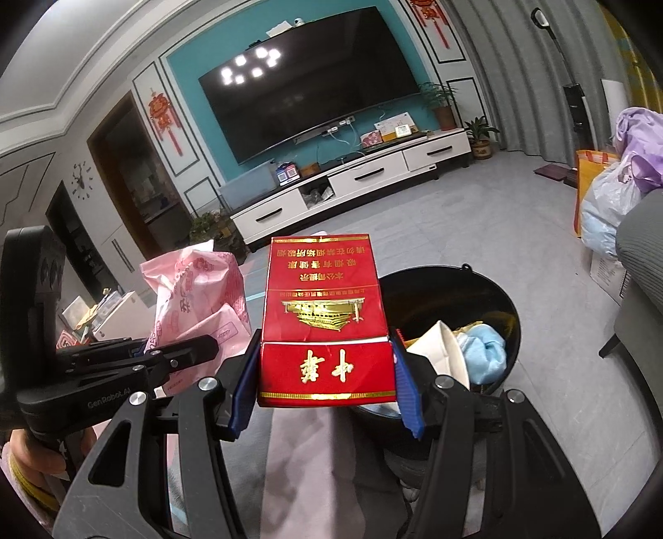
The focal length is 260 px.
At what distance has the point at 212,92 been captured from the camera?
1.639 m

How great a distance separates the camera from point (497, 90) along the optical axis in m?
1.501

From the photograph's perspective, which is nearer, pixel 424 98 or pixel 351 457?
pixel 351 457

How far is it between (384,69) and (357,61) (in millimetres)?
233

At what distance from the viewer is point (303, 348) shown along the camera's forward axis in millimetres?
103

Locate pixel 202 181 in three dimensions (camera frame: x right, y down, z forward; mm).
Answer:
(-1184, -815, 2079)

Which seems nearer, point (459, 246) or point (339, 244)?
point (339, 244)

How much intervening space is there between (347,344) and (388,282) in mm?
260

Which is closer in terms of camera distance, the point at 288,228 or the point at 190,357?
the point at 190,357

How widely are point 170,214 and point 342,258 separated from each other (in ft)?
12.702

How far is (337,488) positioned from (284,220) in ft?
6.421

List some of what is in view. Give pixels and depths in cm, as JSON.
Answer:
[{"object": "flat red carton", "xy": [324, 314], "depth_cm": 11.3}, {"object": "black bin", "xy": [494, 307], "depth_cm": 27.2}, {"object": "white paper cup", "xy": [439, 353], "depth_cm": 22.0}]

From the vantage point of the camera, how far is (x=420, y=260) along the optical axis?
1.101 m

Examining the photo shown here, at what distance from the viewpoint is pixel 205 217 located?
205.9 cm

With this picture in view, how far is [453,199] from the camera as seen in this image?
1.443 metres

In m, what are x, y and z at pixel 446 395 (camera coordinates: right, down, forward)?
(0.037, 0.040, 0.067)

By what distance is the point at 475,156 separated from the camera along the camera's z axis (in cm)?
186.2

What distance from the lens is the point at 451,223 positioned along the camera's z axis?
1.233 meters
